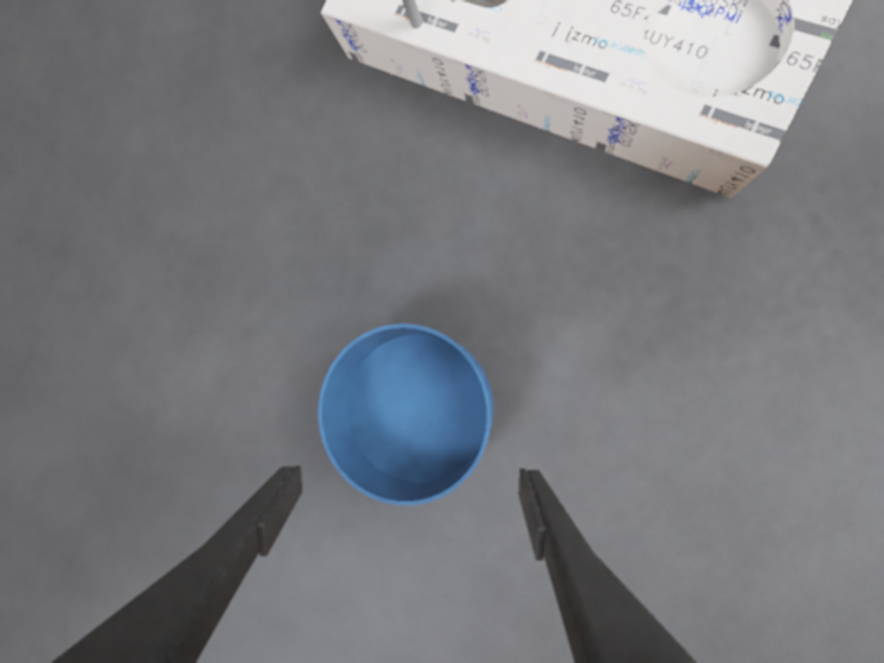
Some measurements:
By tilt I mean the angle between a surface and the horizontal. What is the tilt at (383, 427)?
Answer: 0 deg
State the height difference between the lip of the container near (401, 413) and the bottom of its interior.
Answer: 2.1 centimeters
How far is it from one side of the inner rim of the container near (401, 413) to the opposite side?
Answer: 6.0 centimeters
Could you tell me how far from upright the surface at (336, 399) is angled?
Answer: 4 deg
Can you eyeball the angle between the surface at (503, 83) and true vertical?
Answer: 1 deg
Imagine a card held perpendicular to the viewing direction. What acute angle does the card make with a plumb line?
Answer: 77 deg
